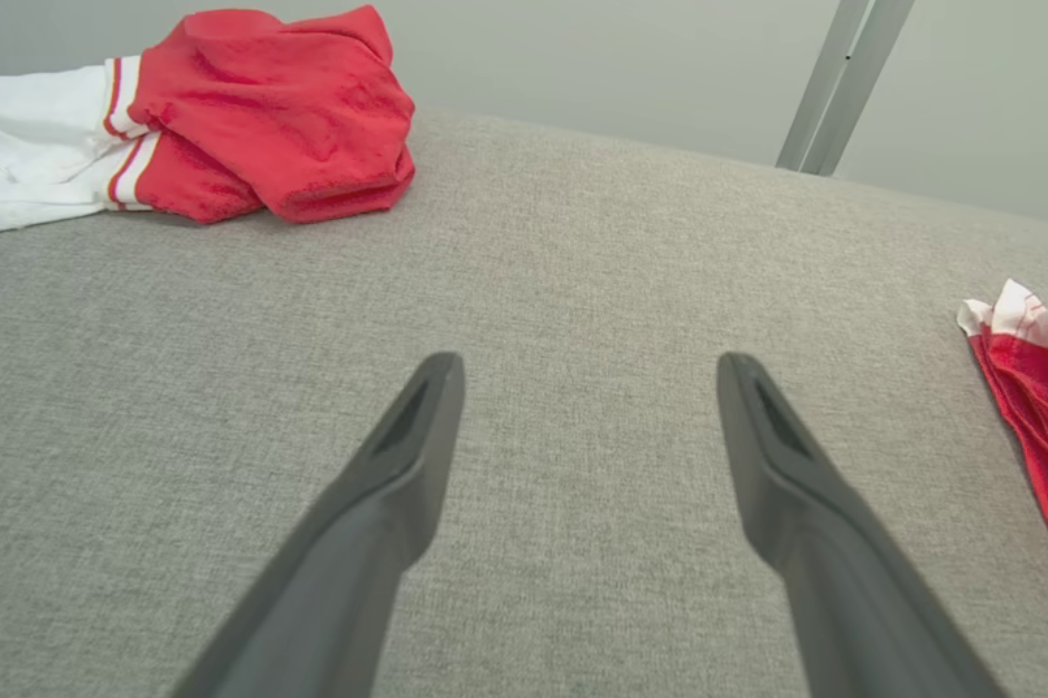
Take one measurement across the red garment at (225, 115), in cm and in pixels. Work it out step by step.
Physical size: about 13.2 cm
Edge pixels: (105, 118), (411, 112)
Size in pixels = sqrt((411 - 105)^2 + (118 - 112)^2) = 306 px
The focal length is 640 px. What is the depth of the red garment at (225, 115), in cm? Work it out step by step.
Distance = focal length * physical size / size in pixels = 640 * 13.2 / 306 = 27.6 cm
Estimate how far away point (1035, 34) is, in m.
0.67
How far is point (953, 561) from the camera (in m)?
0.20
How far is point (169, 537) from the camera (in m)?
0.17
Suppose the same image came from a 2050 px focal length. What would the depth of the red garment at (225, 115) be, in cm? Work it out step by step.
Distance = focal length * physical size / size in pixels = 2050 * 13.2 / 306 = 88.4 cm
